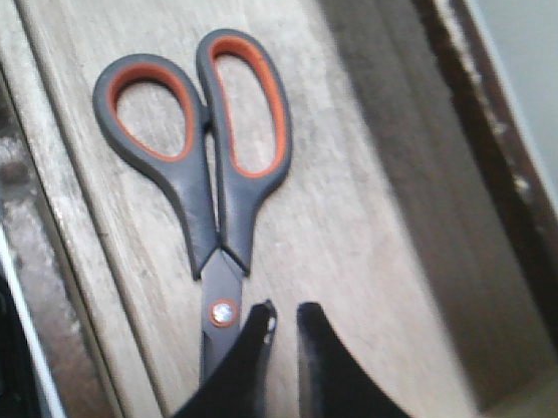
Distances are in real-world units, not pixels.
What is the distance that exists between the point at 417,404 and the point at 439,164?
0.11 metres

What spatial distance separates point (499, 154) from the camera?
14.9cm

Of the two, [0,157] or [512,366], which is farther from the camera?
[512,366]

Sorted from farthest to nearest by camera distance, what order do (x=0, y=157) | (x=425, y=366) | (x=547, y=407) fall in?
(x=425, y=366) > (x=547, y=407) > (x=0, y=157)

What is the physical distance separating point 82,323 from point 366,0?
0.681 ft

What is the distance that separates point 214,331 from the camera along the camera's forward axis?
0.19 m

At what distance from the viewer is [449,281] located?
225 millimetres

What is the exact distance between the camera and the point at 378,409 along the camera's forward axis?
7.3cm

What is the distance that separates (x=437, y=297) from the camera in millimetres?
221

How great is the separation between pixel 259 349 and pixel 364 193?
143 millimetres

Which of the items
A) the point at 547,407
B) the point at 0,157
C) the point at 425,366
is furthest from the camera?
the point at 425,366

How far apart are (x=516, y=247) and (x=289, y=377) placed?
9.9 centimetres

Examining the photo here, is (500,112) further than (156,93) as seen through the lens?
No

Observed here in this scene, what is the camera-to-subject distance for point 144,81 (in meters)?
0.21

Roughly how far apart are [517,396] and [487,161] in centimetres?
11.9

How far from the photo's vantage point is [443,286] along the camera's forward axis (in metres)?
0.22

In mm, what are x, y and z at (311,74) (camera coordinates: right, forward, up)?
(15, 232, 64)

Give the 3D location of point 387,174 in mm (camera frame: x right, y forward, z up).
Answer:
(51, 230, 16)

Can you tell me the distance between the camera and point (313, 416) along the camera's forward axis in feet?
0.28

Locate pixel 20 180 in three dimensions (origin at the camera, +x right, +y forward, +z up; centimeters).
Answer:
(-7.1, 13.7, 0.8)

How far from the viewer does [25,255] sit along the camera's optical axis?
118 millimetres

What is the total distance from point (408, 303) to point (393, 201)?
0.05 m
